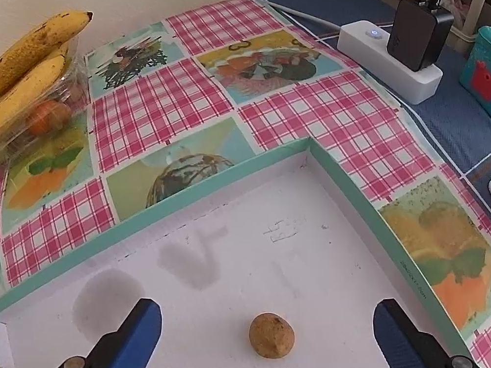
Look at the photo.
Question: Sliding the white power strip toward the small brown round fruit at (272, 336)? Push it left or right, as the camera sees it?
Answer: left

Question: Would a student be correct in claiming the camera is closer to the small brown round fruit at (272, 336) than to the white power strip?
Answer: yes

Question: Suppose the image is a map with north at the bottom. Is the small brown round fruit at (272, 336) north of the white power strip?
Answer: yes

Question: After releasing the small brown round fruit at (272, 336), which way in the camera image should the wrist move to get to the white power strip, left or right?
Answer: right

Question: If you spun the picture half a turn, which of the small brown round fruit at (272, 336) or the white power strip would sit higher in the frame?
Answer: the small brown round fruit

